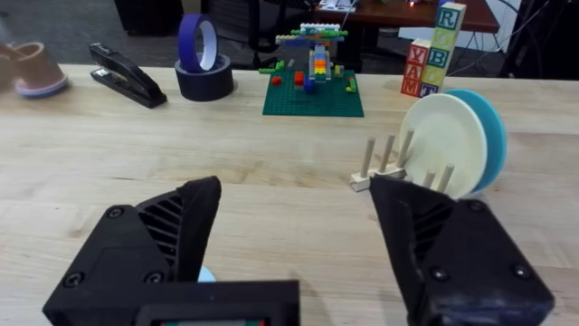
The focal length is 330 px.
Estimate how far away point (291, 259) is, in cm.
32.6
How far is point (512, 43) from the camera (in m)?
2.224
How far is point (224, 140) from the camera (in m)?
0.473
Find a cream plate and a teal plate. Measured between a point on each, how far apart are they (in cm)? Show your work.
Cream plate: at (445, 141), depth ≈ 34.5 cm
Teal plate: at (485, 127), depth ≈ 32.3 cm
Gap across the image ≈ 3.2 cm
Depth gap = 34.5 - 32.3 = 2.2 cm
Total distance = √(gap across the image² + depth gap²) = √(3.2² + 2.2²) = 3.9 cm
